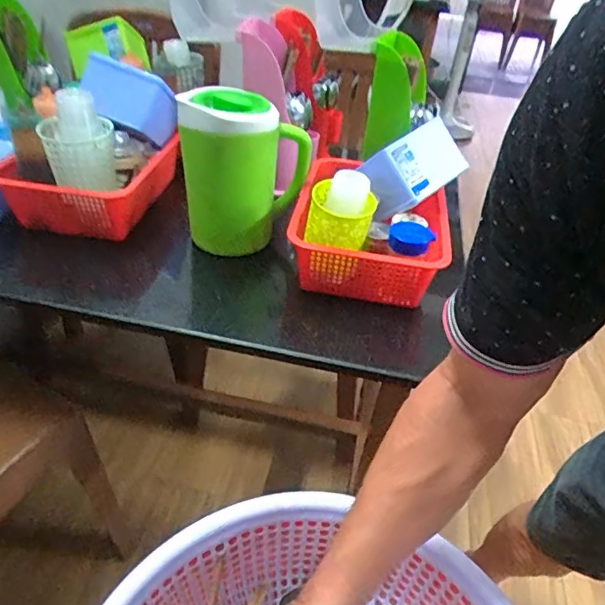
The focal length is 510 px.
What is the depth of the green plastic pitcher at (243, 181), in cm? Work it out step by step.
Endpoints: (239, 88), (239, 257)
True size ≈ 24.6 cm
Size in the image = 257 - 88 = 169 px
Depth = focal length × true size / size in the image = 510 × 24.6 / 169 = 74.2 cm
